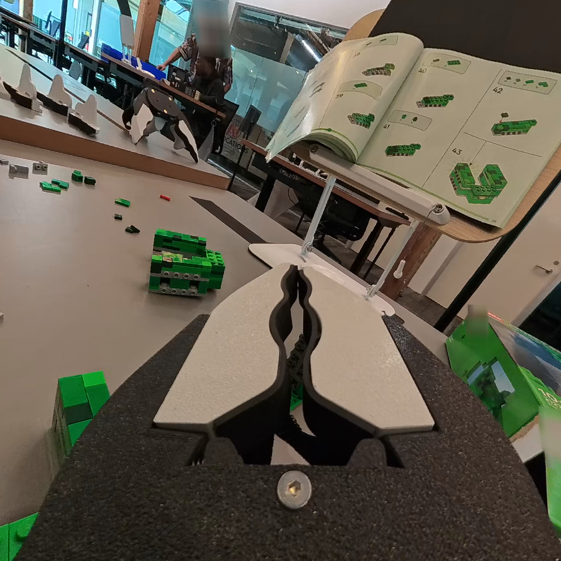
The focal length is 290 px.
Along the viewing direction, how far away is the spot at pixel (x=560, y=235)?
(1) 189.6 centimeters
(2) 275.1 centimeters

(2)

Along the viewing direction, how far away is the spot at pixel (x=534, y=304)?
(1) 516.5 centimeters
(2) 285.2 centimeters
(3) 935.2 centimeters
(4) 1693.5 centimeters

(2)

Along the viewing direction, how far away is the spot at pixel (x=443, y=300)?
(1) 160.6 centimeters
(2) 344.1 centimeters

(2)

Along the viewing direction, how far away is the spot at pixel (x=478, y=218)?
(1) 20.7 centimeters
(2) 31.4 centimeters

(2)

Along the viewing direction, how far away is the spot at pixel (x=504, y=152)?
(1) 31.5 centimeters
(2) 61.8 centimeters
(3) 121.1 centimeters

(1)

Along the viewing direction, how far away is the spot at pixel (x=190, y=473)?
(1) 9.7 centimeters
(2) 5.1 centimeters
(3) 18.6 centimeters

(2)

